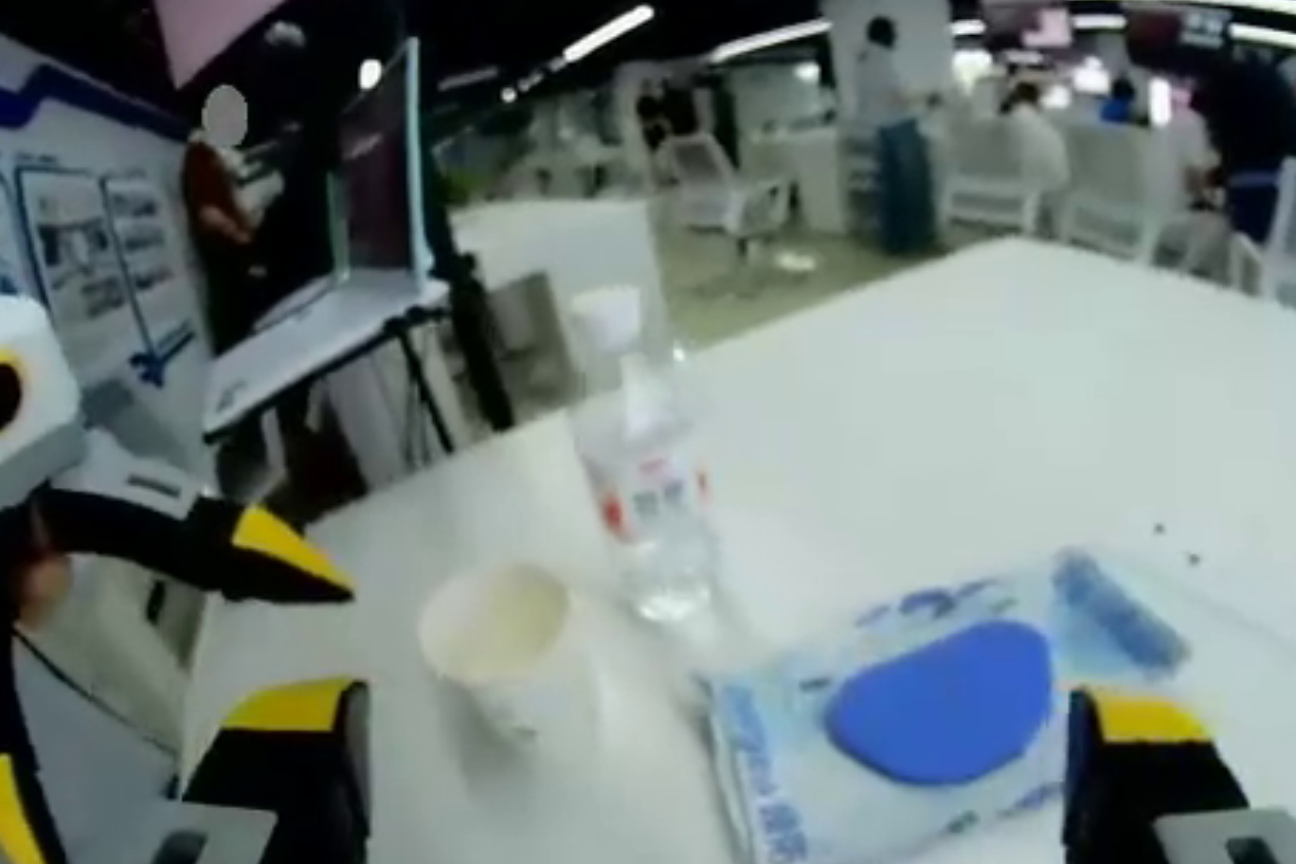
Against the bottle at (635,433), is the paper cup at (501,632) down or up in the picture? down
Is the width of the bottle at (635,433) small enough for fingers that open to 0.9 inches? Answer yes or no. No.
